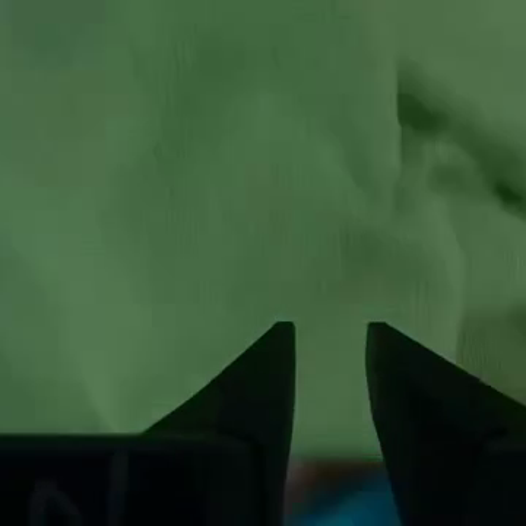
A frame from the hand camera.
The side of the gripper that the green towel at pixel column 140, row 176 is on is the left.
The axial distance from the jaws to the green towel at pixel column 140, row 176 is 0.052 metres.
